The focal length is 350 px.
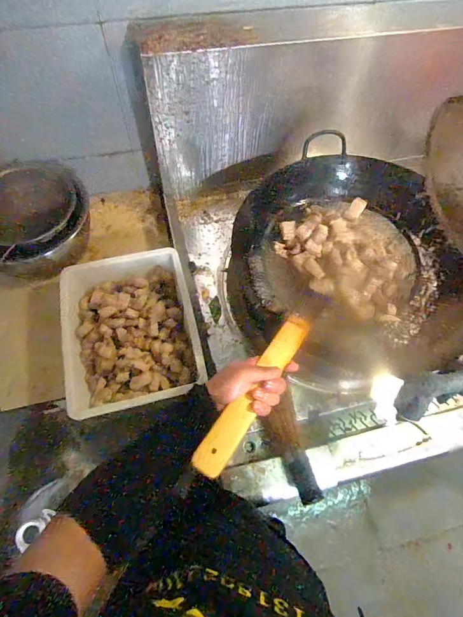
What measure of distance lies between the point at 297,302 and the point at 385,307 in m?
0.186

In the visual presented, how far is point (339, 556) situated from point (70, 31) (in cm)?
180.6

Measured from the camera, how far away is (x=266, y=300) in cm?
74.9

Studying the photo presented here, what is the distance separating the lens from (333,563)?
1347 millimetres

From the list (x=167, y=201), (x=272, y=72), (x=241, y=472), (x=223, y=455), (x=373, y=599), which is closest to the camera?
(x=223, y=455)

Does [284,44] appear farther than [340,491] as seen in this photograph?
No

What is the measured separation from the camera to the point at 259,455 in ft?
2.514

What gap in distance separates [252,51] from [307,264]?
47.0 centimetres

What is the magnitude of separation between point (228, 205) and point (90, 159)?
39.8cm

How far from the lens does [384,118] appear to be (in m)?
1.145

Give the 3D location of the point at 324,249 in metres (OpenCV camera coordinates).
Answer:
(0.170, -0.108, 0.652)

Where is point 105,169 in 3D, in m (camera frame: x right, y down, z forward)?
(-0.359, -0.397, 1.011)

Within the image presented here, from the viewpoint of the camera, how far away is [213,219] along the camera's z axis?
3.330ft

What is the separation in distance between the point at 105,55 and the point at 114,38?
0.129 feet

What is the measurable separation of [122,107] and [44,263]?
438mm

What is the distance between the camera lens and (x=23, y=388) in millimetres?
888

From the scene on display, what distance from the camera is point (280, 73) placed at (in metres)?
0.784

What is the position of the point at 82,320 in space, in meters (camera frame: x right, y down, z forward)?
(-0.349, 0.029, 0.833)

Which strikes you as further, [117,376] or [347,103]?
[347,103]

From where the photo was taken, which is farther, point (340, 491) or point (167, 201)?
point (340, 491)

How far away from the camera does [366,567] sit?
1.340 metres

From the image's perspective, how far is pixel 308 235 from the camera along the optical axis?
2.174ft

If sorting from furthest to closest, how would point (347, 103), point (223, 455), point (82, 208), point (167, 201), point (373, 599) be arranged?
point (373, 599) → point (347, 103) → point (167, 201) → point (82, 208) → point (223, 455)
